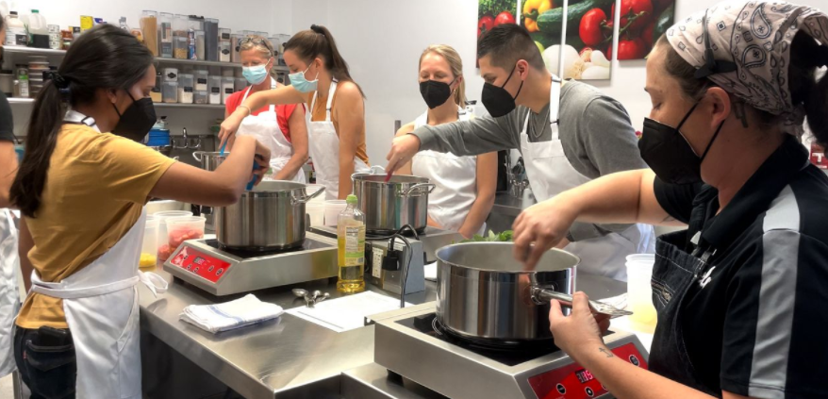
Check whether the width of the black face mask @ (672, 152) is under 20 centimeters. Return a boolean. true
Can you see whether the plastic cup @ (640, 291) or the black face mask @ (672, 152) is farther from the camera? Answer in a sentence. Depth comparison of the plastic cup @ (640, 291) and the black face mask @ (672, 152): the farther is the plastic cup.
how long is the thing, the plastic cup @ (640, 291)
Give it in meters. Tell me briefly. Along its longest axis, the plastic cup @ (640, 291) measures 0.167 meters.
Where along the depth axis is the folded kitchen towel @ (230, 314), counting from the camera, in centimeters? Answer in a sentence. Along the camera's viewing axis, the folded kitchen towel @ (230, 314) is 211.9 centimeters out.
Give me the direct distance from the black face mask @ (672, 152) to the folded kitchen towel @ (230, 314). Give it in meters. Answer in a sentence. As the crow flies, the black face mask @ (672, 152) to the folded kitchen towel @ (230, 314) is 1.047 meters.
